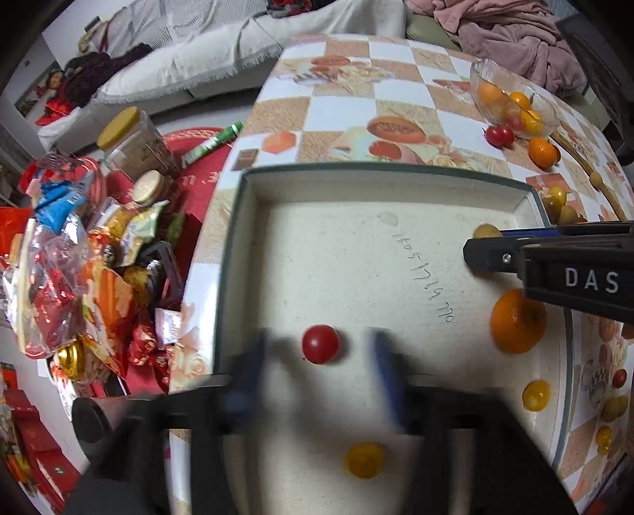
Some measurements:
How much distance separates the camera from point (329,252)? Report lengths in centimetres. Around 14.9 cm
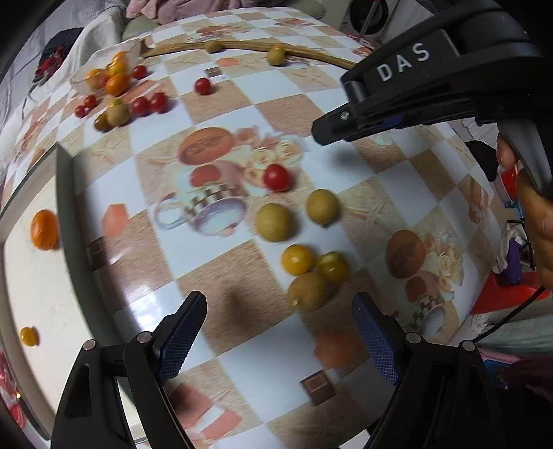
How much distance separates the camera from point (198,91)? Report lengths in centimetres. Around 18.3 cm
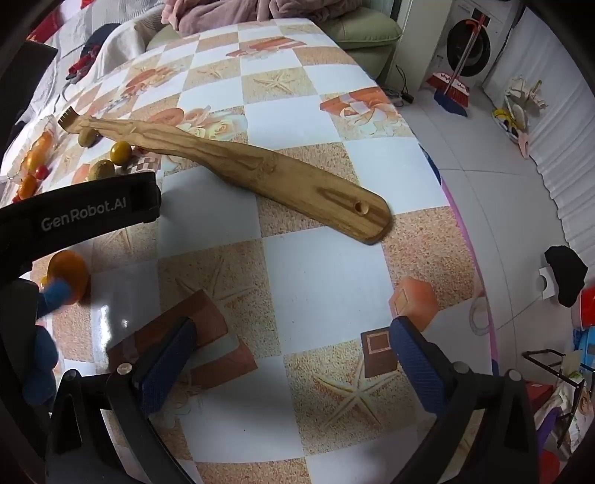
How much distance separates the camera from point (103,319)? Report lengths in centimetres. Around 11.0 cm
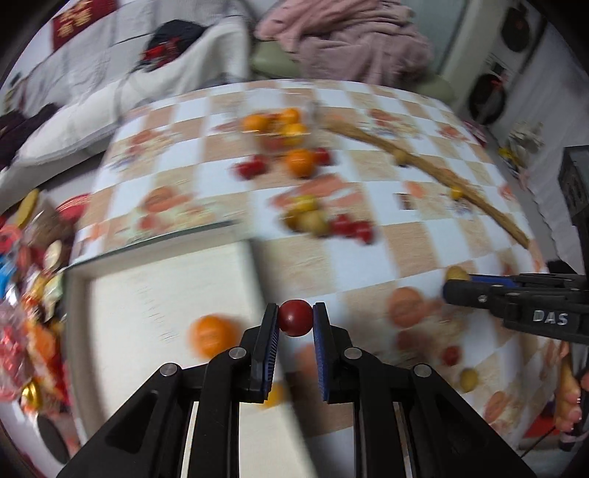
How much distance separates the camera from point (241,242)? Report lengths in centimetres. Around 21.9 cm
